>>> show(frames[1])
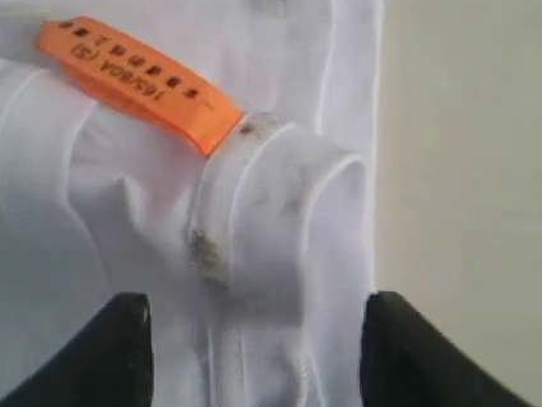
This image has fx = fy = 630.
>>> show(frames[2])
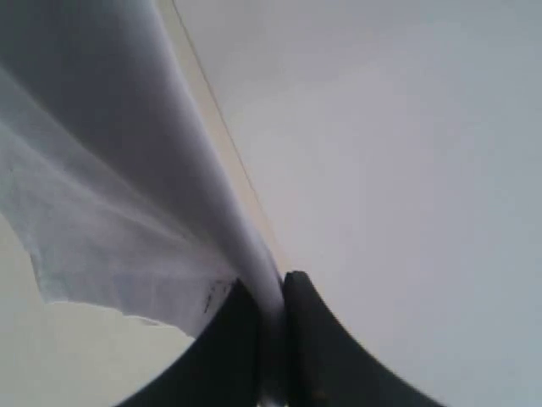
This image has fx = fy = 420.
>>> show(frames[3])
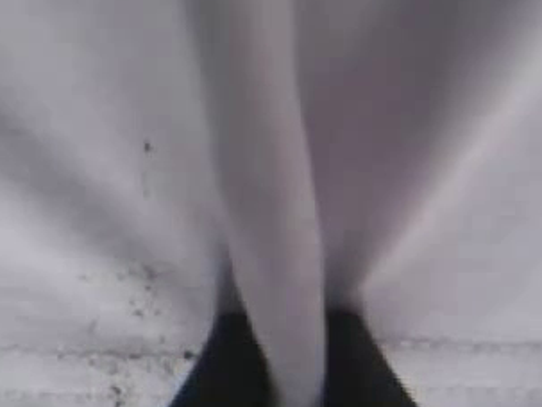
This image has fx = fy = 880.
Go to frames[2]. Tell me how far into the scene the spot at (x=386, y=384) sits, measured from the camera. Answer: Around 2.6 inches.
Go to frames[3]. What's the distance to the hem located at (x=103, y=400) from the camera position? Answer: Around 4.8 inches.
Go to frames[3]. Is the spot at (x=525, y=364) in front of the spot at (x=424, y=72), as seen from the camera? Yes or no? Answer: No.
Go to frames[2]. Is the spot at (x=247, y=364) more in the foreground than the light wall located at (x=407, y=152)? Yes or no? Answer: Yes.
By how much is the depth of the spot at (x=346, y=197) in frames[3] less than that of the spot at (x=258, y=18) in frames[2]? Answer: 16.6 inches.
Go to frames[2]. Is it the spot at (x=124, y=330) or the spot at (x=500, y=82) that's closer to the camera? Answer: The spot at (x=500, y=82).
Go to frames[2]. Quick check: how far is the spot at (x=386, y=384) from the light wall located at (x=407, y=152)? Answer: Around 17.5 inches.
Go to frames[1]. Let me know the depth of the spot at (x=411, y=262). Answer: Around 6.2 inches.
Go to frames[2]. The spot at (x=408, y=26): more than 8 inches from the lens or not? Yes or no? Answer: Yes.
